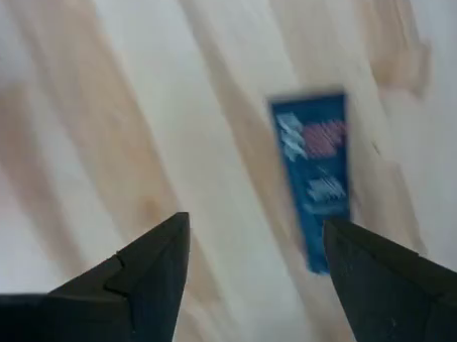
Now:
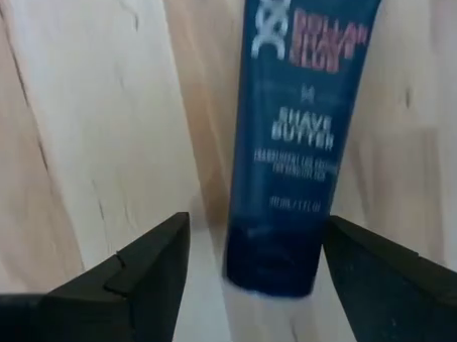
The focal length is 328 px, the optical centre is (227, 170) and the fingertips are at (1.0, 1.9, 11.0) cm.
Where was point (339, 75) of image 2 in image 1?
[336, 154]
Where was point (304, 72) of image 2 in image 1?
[319, 160]
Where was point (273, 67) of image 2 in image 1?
[303, 163]
